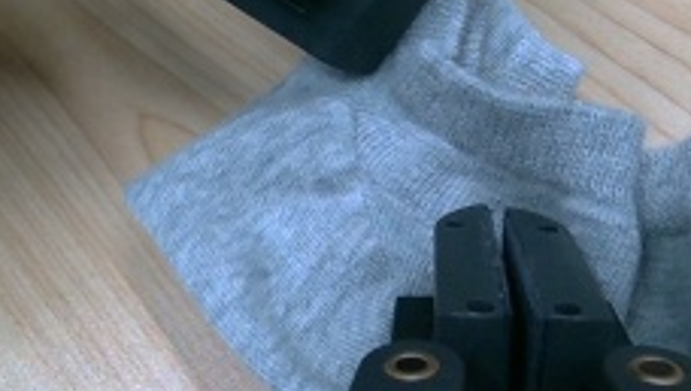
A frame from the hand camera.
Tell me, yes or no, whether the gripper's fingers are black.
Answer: Yes, the gripper's fingers are black.
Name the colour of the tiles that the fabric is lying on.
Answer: The fabric is lying on a light brown wooden surface, not on tiles.
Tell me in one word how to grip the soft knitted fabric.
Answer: Gently
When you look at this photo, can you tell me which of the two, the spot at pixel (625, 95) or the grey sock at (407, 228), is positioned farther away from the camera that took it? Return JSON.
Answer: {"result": "spot at pixel (625, 95)"}
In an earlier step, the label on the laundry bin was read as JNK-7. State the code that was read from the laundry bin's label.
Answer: The laundry bin's label was read as JNK-7.
